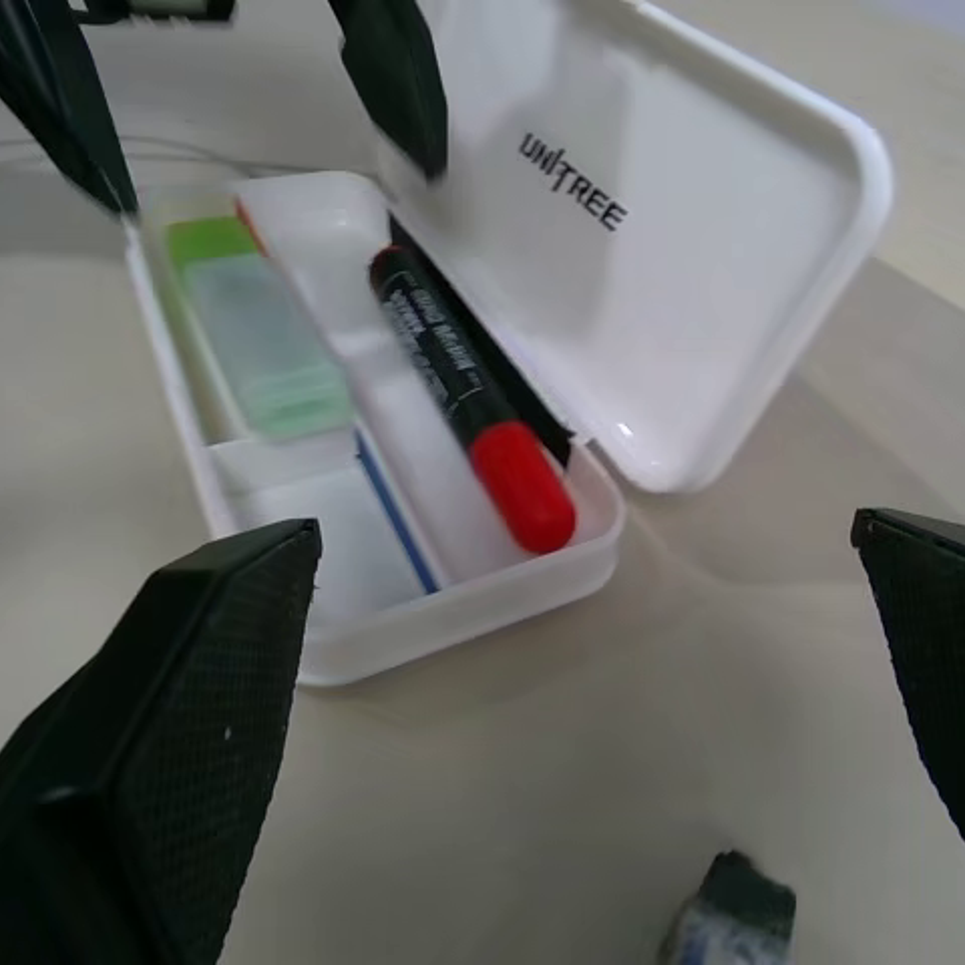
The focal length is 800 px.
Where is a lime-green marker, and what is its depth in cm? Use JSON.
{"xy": [282, 372], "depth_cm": 20.4}
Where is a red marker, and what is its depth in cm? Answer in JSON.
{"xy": [513, 471], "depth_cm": 18.5}
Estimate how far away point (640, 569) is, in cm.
19.0
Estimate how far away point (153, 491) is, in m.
0.194
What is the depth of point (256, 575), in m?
0.081
